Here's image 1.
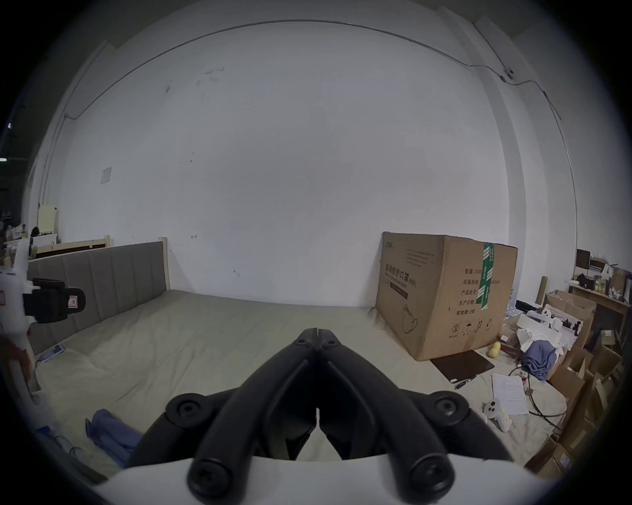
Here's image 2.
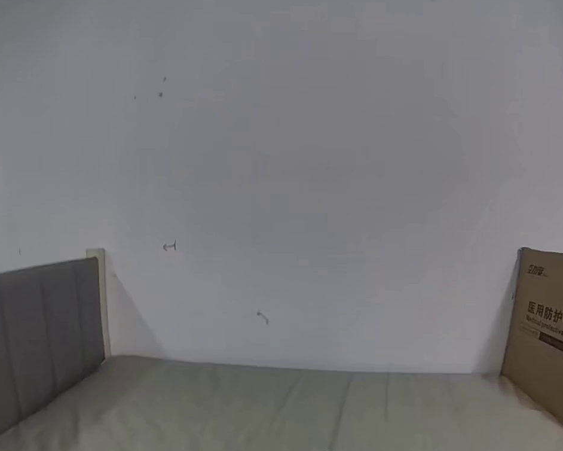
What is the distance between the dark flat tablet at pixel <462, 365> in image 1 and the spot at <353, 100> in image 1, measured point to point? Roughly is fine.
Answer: 165 cm
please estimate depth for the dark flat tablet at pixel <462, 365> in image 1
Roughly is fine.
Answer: 51 cm
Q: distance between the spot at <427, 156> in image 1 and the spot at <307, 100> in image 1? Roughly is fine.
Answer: 93 cm
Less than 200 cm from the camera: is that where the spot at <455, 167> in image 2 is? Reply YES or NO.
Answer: YES
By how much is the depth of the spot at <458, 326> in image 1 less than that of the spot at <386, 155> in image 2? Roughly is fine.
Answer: 53 cm
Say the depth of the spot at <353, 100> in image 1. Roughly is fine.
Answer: 103 cm
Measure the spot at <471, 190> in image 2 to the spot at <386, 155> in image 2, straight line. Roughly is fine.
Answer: 33 cm
